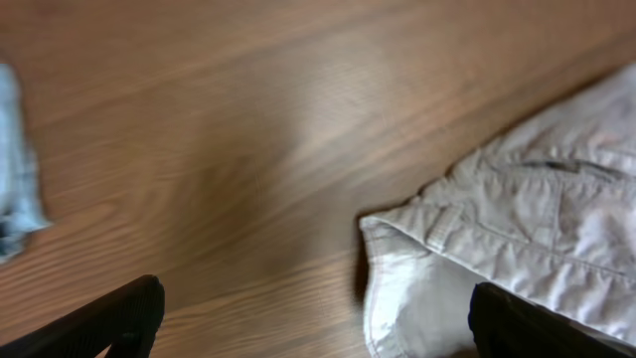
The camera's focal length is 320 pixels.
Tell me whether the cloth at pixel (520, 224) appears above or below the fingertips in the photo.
above
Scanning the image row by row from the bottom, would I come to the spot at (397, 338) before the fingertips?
yes
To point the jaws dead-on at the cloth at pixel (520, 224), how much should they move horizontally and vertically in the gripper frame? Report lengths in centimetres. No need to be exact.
20 centimetres to the right and 11 centimetres down
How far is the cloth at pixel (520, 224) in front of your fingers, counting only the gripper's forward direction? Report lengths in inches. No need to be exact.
8 inches
